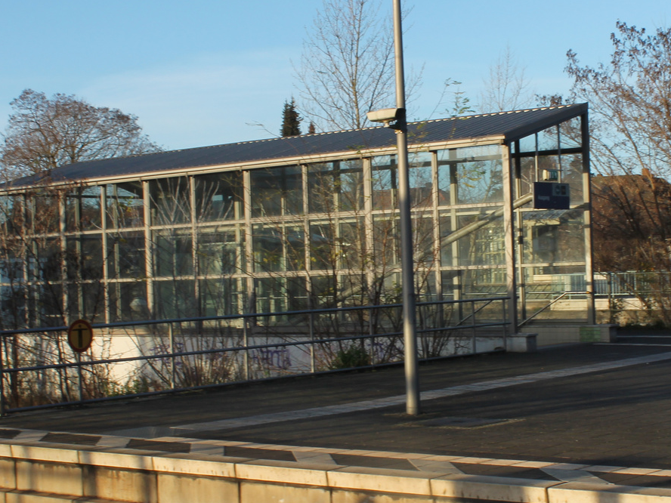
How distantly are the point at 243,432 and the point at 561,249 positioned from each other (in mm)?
12592

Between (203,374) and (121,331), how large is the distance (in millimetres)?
9379

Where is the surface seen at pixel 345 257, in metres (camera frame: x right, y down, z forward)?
(0.21, 0.13, 19.39)

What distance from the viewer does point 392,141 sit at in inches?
815

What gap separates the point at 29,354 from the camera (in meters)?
19.5

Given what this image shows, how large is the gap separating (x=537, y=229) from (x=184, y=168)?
8.38m

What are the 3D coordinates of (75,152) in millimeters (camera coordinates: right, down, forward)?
(-13485, -5176, 54006)

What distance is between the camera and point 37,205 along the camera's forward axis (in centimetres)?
2493

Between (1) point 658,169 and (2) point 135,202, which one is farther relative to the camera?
(1) point 658,169

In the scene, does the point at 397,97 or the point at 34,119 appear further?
the point at 34,119

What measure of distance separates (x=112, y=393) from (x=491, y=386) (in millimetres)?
7154

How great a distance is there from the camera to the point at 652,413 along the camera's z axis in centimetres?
977

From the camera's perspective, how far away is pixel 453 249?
19.5 meters

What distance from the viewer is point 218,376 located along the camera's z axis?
50.4 feet

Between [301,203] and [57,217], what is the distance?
7.11 m

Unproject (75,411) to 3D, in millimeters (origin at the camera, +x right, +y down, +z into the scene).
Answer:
(-3078, 1904, 12212)

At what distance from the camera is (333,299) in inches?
756

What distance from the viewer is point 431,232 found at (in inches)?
773

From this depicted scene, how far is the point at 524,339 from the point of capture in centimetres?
1804

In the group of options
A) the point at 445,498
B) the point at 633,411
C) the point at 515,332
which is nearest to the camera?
the point at 445,498

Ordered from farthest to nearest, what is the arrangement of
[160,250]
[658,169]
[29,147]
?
[29,147] → [658,169] → [160,250]

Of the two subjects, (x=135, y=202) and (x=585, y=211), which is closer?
(x=585, y=211)

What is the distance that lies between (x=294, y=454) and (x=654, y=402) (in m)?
4.70
